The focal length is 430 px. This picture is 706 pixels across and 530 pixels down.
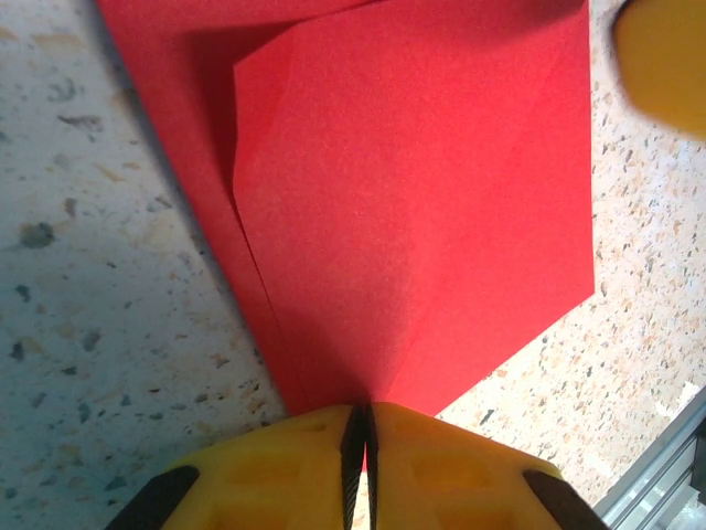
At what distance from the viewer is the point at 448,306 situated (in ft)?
0.32

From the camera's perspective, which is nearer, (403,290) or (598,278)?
(403,290)

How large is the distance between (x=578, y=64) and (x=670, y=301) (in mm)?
110

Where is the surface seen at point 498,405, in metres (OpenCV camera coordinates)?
(0.041, 0.040, 0.120)

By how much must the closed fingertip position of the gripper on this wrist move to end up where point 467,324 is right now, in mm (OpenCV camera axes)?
(26, -20, 9)

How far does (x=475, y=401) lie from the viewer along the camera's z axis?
114 millimetres

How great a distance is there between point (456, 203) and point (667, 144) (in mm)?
86

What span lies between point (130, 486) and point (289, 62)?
0.07 metres

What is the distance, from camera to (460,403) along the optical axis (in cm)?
11.1

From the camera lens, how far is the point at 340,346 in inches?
3.27

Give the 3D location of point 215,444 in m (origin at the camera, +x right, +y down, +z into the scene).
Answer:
(-0.022, 0.029, 0.070)

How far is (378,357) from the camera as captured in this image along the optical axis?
0.09 meters

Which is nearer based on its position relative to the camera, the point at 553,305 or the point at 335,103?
the point at 335,103

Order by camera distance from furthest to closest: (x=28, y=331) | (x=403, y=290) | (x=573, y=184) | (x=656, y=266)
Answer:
(x=656, y=266), (x=573, y=184), (x=403, y=290), (x=28, y=331)

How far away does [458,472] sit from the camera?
69mm

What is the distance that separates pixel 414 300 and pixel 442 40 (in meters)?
0.05

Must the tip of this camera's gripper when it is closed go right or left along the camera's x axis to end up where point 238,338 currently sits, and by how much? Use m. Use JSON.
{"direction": "left", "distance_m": 0.021}

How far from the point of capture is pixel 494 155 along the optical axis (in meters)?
0.09

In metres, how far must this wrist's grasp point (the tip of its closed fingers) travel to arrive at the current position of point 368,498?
0.02

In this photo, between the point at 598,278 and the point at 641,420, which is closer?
the point at 598,278

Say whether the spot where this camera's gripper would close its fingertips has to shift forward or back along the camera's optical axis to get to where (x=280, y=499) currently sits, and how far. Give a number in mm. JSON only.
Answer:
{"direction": "back", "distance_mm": 37}

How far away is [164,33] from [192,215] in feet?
0.08

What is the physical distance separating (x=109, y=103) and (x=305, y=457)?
5.7cm

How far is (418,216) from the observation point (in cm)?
8.3

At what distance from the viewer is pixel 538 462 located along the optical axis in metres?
0.07

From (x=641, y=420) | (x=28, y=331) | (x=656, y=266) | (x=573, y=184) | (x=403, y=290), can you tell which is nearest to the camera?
(x=28, y=331)

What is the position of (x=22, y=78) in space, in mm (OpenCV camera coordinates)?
(-38, -21, 49)
